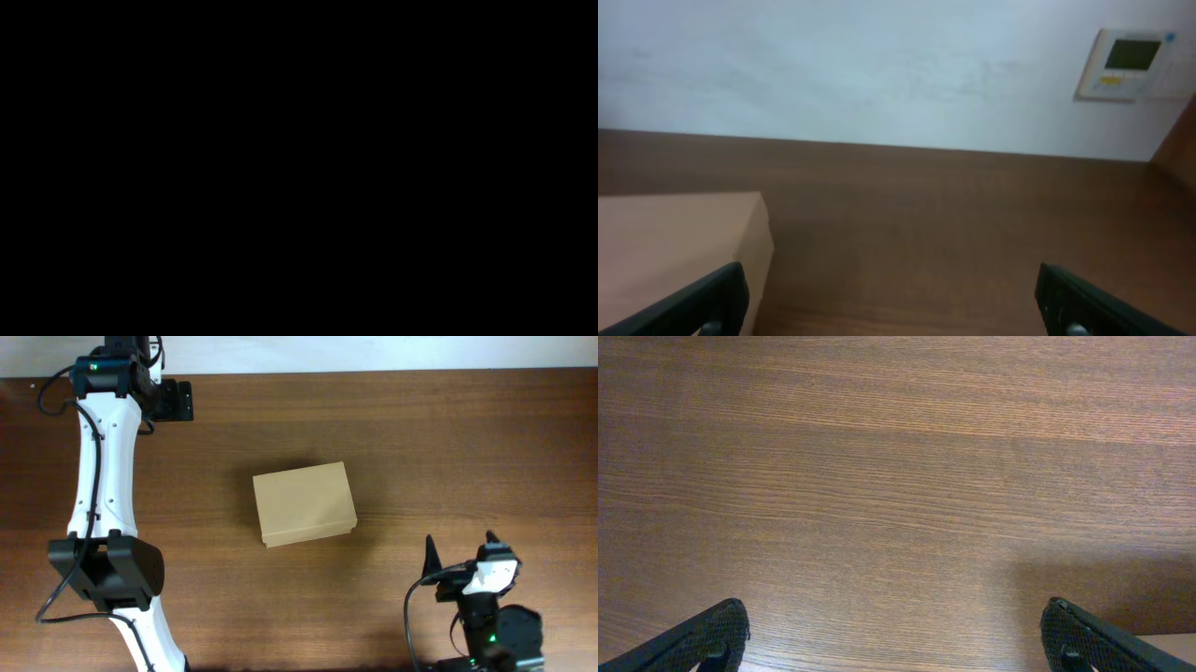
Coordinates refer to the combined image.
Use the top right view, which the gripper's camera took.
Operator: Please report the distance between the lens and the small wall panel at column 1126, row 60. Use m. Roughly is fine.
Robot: 0.55 m
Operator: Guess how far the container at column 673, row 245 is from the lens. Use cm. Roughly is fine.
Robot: 28 cm
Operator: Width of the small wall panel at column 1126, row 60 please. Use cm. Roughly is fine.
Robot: 15 cm
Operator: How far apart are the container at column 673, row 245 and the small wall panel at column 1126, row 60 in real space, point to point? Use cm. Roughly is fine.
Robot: 74 cm
